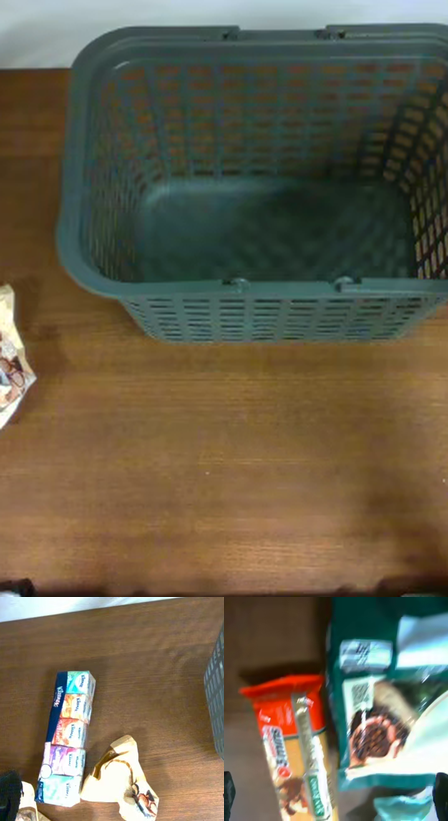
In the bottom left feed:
**how far the multicolour tissue pack at (x=68, y=737) from gripper fingers
Report lengths in millimeters. Leave out the unit.**
318

**what's the forward distance to the beige snack wrapper at (x=119, y=780) from the fingertips along the gripper's axis
Report lengths in millimeters. Leave out the unit.**
216

**What lateral correction lines the TCP up with the beige snack wrapper at (x=119, y=780) (millimeters)?**
19 left

